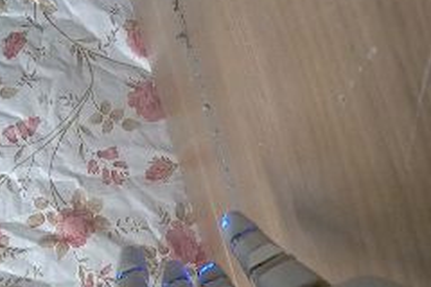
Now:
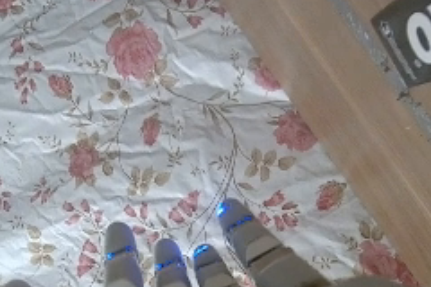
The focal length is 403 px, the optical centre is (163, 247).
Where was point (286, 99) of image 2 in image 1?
[148, 70]
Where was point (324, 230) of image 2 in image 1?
[144, 198]
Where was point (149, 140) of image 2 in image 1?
[9, 53]
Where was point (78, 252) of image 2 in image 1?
out of view
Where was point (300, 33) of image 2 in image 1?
out of view
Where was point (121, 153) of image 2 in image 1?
out of view
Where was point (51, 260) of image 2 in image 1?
out of view
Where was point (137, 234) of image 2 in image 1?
out of view
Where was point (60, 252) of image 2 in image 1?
out of view
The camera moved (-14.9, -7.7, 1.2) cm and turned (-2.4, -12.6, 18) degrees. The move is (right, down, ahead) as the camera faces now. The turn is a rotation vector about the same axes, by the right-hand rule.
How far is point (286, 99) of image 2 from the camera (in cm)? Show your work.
Same point in image 1: (148, 70)
Lens distortion: small, but non-square pixels can throw off triangulation
Estimated depth: about 58.5 cm
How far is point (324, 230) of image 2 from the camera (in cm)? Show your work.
Same point in image 1: (144, 198)
Lens distortion: small
Corrected for the turn = (144, 198) rotated by (2.4, 12.6, -18) degrees = (215, 175)
Disparity in x = 215 - 324 = -109 px
Pixels from centre = 215 - 163 = 52 px
Depth = (focal length * move right - pixels from centre * move ahead) / disparity = (403 * (-14.9) - 52 * 1.2) / (-109) = (-6004.7 - 62.4) / (-109) = -6067.1 / (-109) = 55.7 cm
